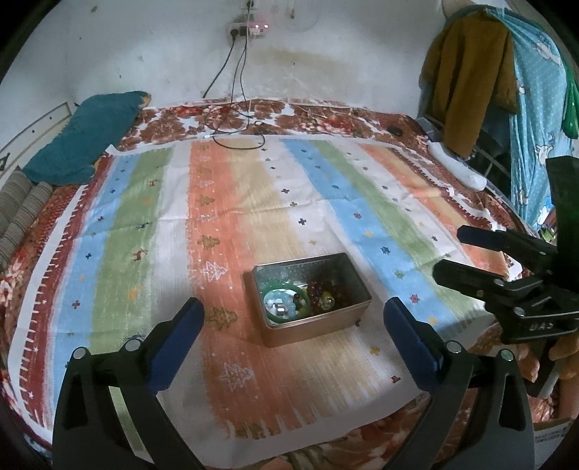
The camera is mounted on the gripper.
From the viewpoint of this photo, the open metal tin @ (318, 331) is twenty-seven centimetres away.
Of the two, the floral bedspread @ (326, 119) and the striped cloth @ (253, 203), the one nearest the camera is the striped cloth.
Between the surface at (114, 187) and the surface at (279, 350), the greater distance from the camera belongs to the surface at (114, 187).
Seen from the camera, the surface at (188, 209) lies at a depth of forty-three centimetres.
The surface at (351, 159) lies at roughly seventy-four centimetres from the camera.
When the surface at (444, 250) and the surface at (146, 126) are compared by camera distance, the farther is the surface at (146, 126).
